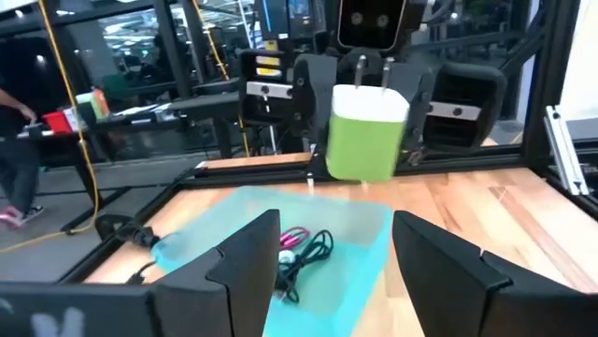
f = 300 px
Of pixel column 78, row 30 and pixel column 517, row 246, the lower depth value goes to pixel column 517, row 246.
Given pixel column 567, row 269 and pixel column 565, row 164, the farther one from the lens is pixel column 565, row 164.
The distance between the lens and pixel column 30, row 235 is 2.3 meters.
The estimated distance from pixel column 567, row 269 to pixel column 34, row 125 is 2.8 meters.
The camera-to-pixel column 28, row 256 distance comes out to 2.0 meters.
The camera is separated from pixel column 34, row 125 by 2.0 meters.
